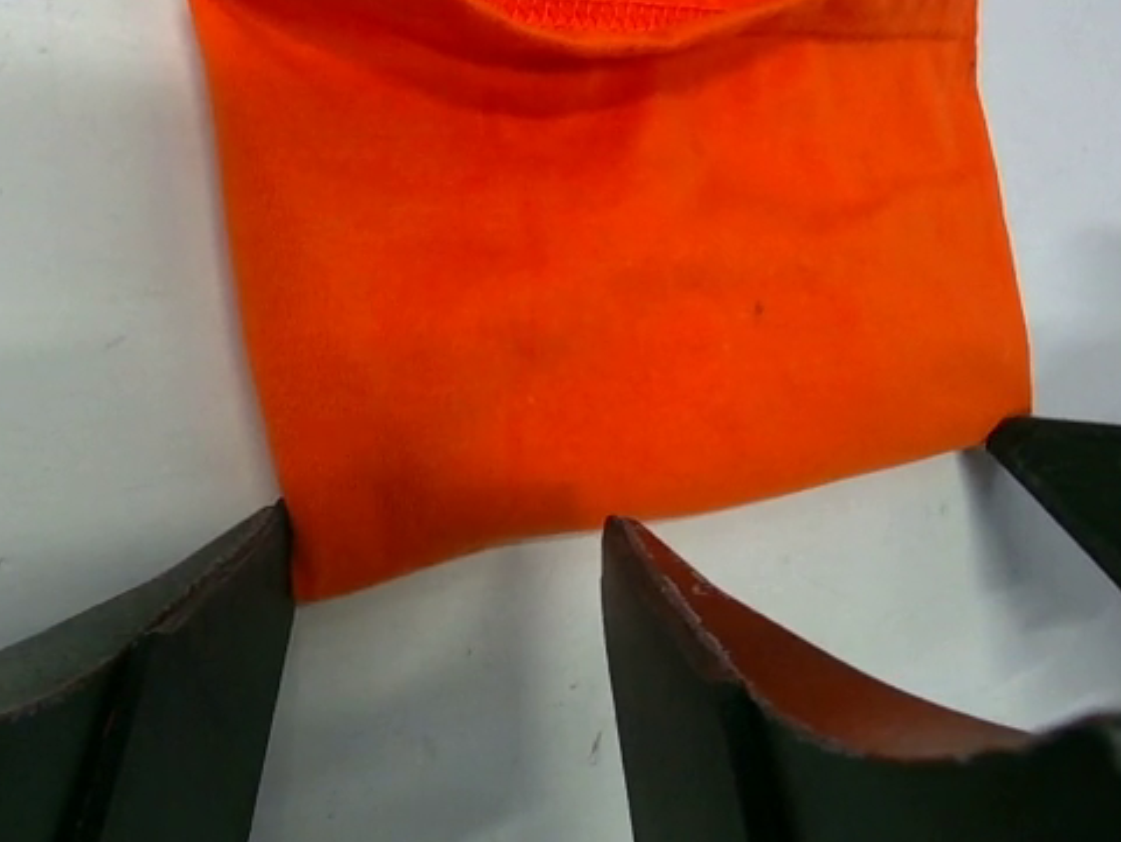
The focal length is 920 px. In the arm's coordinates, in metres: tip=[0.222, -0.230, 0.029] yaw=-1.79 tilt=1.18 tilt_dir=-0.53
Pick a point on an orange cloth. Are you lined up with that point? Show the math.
Orange cloth: at (611, 183)
Where the gripper would land if lowered vertically: (399, 536)
Gap right in the picture ≈ 0.045 m
Gap up in the picture ≈ 0.077 m
Picture right, in the arm's axes = (cos(yaw), sin(yaw)) = (cos(-1.79), sin(-1.79)) = (-0.217, -0.976)
Picture up, in the arm's axes = (-sin(yaw), cos(yaw)) = (0.976, -0.217)
Move = gap right × picture right + gap up × picture up = 0.045 × (-0.217, -0.976) + 0.077 × (0.976, -0.217) = (0.065, -0.061) m
Goal = tip + move = (0.222, -0.230) + (0.065, -0.061) = (0.287, -0.291) m
Length of the move = √(0.065² + (-0.061)²) = 0.089 m
Lined up (within 0.02 m)? 0.089 ≥ 0.02, so no
